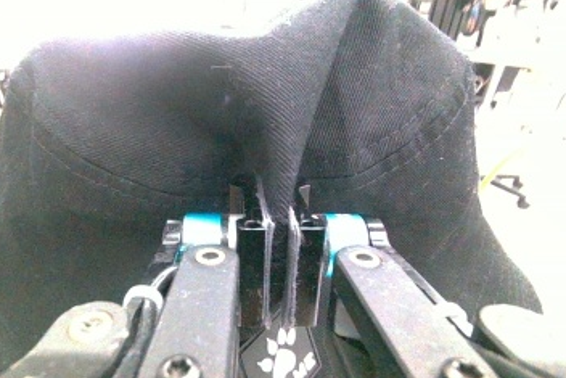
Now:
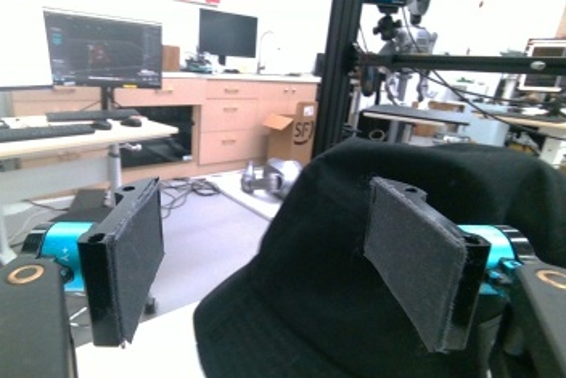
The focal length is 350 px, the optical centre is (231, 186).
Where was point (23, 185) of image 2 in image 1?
hidden
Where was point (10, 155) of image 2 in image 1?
hidden
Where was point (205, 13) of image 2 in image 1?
out of view
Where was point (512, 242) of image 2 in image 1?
on the gripper
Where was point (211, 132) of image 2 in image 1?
hidden
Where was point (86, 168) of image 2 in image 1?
hidden
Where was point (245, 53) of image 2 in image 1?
out of view
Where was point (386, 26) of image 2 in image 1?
out of view
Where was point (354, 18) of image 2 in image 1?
out of view
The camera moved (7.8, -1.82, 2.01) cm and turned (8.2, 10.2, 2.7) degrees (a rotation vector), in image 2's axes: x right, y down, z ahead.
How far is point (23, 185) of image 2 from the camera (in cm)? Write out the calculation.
Match in image 1: hidden, so can't triangulate
Depth by eye ≈ 161.0 cm
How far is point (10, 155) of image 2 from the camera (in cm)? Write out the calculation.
Match in image 1: hidden, so can't triangulate
Depth by eye ≈ 114.4 cm
